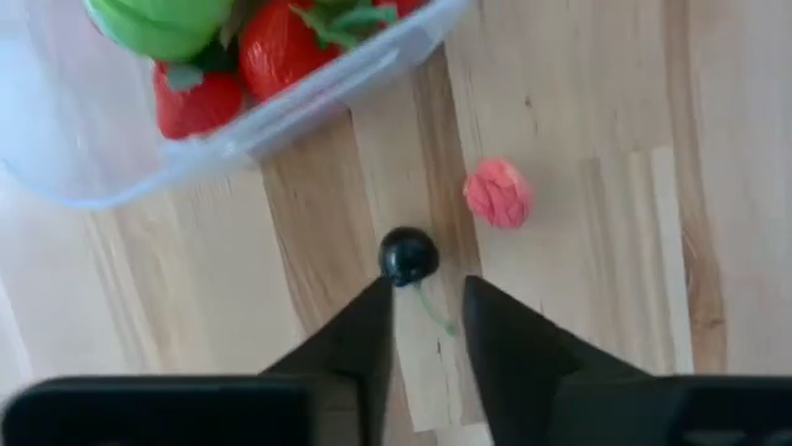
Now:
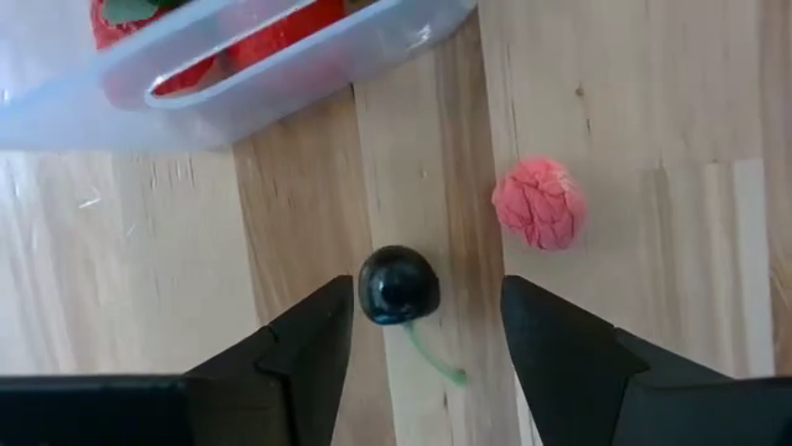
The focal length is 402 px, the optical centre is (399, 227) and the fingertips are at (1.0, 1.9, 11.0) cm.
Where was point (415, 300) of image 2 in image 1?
[419, 266]
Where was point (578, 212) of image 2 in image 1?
[525, 201]
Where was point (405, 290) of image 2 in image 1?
[412, 259]
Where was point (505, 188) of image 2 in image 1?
[471, 184]
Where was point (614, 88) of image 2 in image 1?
[554, 97]
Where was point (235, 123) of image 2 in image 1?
[263, 149]
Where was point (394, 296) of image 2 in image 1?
[404, 265]
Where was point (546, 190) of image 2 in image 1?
[501, 185]
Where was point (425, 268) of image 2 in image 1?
[426, 241]
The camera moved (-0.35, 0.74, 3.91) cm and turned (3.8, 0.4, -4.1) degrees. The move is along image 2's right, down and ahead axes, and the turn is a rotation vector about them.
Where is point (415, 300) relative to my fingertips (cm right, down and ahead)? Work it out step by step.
In image 1: (419, 266)
Lens distortion: small
Without the rotation = (419, 266) rotated by (-3.8, -0.4, 4.1) degrees = (413, 294)
Parallax in y = 294 - 300 = -6 px, too small to triangulate
Estimated depth ~ 12.5 cm
Right of the camera = (x - centre x) * depth / focal length = (415 - 399) * 12.5 / 402 = 0.5 cm
Down from the camera = (y - centre y) * depth / focal length = (300 - 227) * 12.5 / 402 = 2.3 cm
From the fingertips = (right, down, depth) - fingertips = (0.5, 2.3, 12.5) - (1.0, 1.9, 11.0) = (-0.5, 0.4, 1.5) cm
Is that point where the fingertips would close? maybe
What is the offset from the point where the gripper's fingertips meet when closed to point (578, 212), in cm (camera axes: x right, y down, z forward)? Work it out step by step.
In image 1: (525, 201)
Lens distortion: small
Without the rotation = (525, 201) rotated by (-3.8, -0.4, 4.1) degrees = (522, 237)
Parallax in x = 522 - 578 = -56 px
Pixels from centre = 522 - 399 = 123 px
Depth = (focal length * move right - pixels from centre * move ahead) / parallax = (402 * (-0.35) - 123 * 3.91) / (-56) = (-140.7 - 480.93) / (-56) = -621.63 / (-56) = 11.1 cm
Right of the camera = (x - centre x) * depth / focal length = (578 - 399) * 11.1 / 402 = 4.9 cm
Down from the camera = (y - centre y) * depth / focal length = (212 - 227) * 11.1 / 402 = -0.4 cm
From the fingertips = (right, down, depth) - fingertips = (4.9, -0.4, 11.1) - (1.0, 1.9, 11.0) = (3.9, -2.3, 0.1) cm
Is that point where the fingertips would close? no
